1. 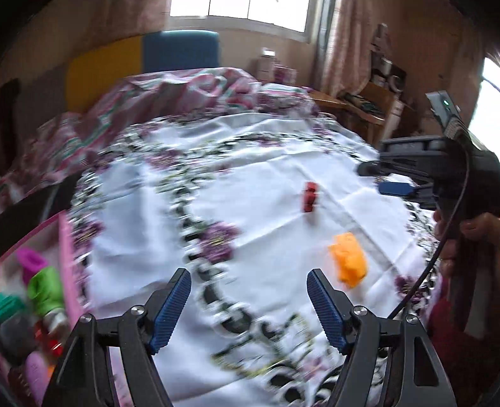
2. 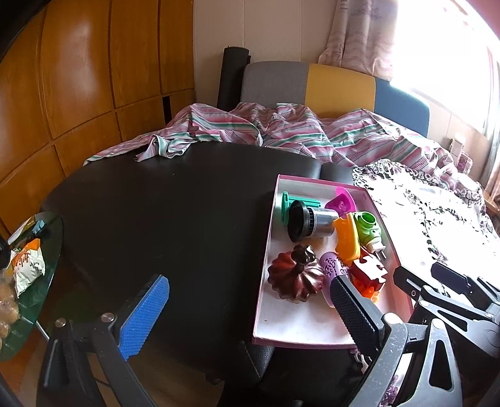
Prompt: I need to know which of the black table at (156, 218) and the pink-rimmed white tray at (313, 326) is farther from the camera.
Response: The black table

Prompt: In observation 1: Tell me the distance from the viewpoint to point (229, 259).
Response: 20.9 centimeters

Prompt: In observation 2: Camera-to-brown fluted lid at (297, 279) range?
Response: 18.6 centimeters

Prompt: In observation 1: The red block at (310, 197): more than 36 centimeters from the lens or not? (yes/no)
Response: No

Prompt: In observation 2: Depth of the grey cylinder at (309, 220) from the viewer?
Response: 24.5 centimeters

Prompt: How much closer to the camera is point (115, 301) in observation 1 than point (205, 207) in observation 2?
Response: 20.8 centimeters

